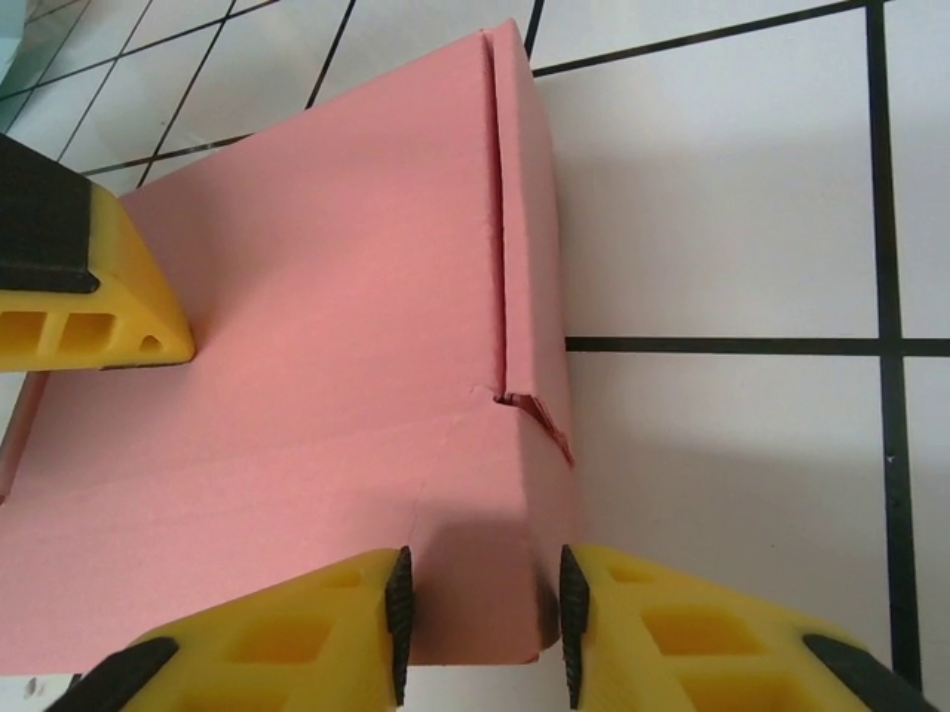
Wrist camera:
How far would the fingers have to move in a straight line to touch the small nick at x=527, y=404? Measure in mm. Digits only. 29
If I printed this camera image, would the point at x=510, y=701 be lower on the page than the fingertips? yes
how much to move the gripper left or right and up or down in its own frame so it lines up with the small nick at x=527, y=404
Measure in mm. right 7, up 21
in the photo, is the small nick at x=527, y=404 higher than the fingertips yes
